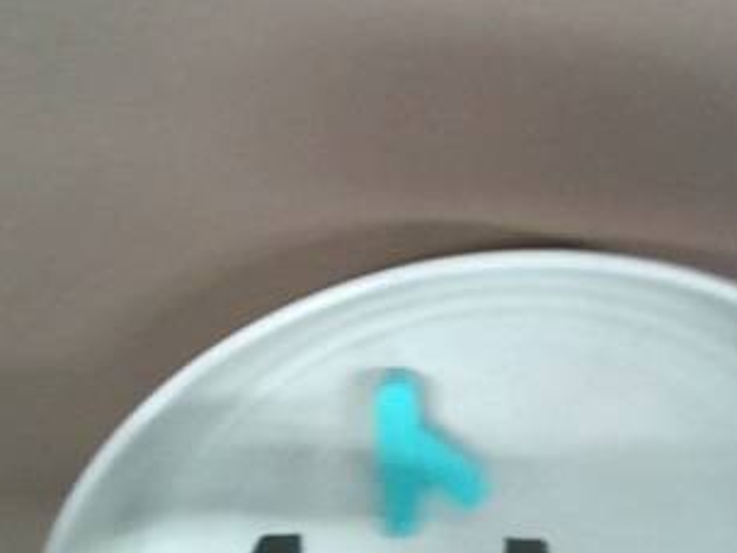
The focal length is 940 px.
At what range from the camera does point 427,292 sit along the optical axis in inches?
6.81

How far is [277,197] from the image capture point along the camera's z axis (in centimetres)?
18.6

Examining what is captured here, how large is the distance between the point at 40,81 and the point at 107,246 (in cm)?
3.4

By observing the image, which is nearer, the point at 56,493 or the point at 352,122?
the point at 352,122

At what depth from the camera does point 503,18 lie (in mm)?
171

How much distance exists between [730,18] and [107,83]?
0.384 feet

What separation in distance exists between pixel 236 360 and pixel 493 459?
60mm

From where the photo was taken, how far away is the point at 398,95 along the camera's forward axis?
17.7cm

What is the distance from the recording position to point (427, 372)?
0.190m

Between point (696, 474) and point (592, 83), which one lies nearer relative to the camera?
point (592, 83)

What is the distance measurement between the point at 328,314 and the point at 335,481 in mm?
45

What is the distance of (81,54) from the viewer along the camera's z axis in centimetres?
17.8

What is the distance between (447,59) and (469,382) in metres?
0.064

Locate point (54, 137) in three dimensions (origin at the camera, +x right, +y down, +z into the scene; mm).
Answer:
(-59, -27, 184)

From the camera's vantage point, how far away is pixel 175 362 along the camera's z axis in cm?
20.0

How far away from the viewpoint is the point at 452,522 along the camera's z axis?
0.204 metres

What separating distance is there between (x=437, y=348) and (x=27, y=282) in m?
0.083

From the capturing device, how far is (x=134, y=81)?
0.587ft

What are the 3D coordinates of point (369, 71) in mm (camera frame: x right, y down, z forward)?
(0, -38, 176)

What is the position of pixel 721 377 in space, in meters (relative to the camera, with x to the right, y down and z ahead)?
(0.071, 0.020, 0.183)

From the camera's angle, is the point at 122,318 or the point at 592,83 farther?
the point at 122,318
